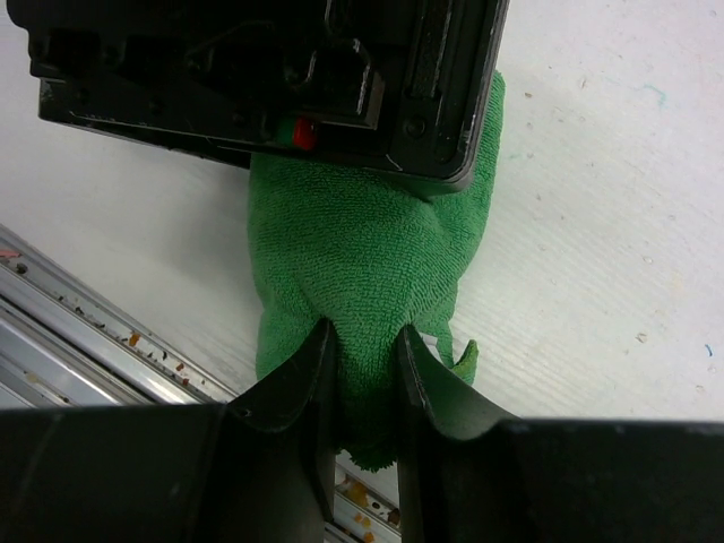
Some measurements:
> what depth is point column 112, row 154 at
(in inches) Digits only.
7.6
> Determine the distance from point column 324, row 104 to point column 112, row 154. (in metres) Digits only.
0.154
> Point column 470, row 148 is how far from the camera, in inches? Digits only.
3.3
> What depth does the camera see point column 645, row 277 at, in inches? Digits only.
7.8
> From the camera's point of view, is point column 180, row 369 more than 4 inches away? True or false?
True
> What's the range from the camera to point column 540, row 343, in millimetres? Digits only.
188
